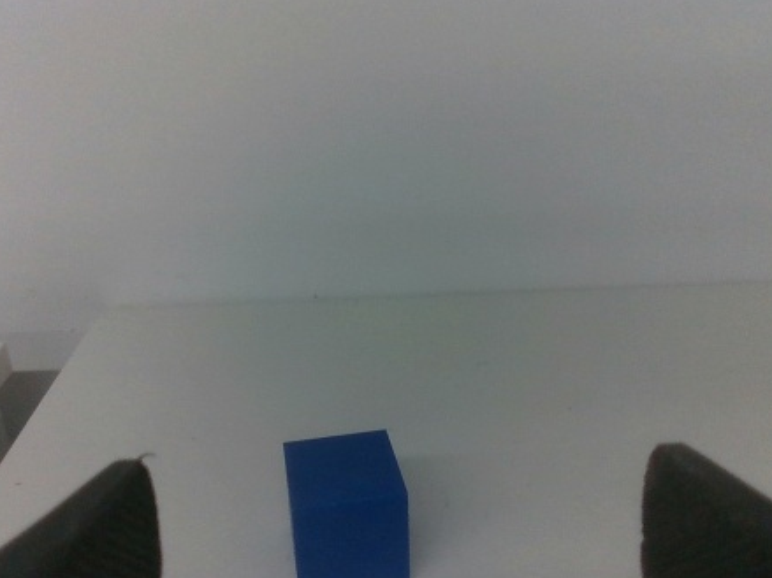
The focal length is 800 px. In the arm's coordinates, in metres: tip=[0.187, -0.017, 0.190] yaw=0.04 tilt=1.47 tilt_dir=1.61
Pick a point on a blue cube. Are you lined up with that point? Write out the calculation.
Blue cube: pixel (345, 513)
Where the gripper would land if lowered straight down: below the picture
Offset right in the picture ≈ -0.014 m
Offset up in the picture ≈ 0.163 m
Picture right, in the arm's axes = (cos(yaw), sin(yaw)) = (cos(0.04), sin(0.04)) = (0.999, 0.040)
Picture up, in the arm's axes = (-sin(yaw), cos(yaw)) = (-0.040, 0.999)
Move = offset right × picture right + offset up × picture up = -0.014 × (0.999, 0.040) + 0.163 × (-0.040, 0.999) = (-0.021, 0.162) m
New position = tip + move = (0.187, -0.017) + (-0.021, 0.162) = (0.166, 0.145) m
Length of the move = √((-0.021)² + 0.162²) = 0.163 m
Lined up (within 0.02 m)? 0.163 ≥ 0.02, so no
